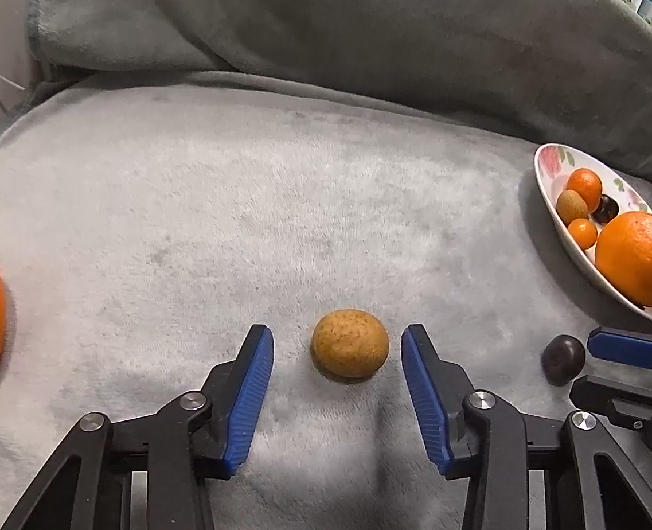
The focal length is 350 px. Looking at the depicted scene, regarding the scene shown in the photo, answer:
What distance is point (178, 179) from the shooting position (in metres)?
0.18

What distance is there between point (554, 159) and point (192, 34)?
0.31m

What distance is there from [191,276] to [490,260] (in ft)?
0.52

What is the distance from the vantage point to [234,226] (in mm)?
170

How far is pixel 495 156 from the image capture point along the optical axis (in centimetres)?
25.9

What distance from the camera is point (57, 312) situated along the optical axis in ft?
0.40

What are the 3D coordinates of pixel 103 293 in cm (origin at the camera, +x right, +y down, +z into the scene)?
(-9.9, 1.4, 13.4)

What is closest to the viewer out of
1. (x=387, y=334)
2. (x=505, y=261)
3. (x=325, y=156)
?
(x=387, y=334)

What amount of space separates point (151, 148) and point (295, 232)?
11.0cm

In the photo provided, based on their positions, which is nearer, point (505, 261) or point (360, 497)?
point (360, 497)

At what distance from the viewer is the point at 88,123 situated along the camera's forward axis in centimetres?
19.7

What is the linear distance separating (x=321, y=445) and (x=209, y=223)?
0.375 feet

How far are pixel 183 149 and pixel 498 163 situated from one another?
0.771ft

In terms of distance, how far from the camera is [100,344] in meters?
0.12

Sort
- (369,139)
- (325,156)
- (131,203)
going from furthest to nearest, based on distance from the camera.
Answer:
1. (369,139)
2. (325,156)
3. (131,203)

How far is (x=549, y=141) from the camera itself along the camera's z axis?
30.8 cm

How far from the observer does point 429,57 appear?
0.24 meters

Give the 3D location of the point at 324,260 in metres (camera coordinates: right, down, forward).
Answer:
(-0.001, -0.002, 0.168)

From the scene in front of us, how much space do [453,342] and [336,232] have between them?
7.9cm

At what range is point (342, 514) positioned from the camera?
10.1 cm

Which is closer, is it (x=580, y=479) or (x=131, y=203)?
(x=580, y=479)

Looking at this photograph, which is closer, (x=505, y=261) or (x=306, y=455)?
(x=306, y=455)

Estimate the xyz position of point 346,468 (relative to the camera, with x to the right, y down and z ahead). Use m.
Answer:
(0.007, 0.073, 0.112)
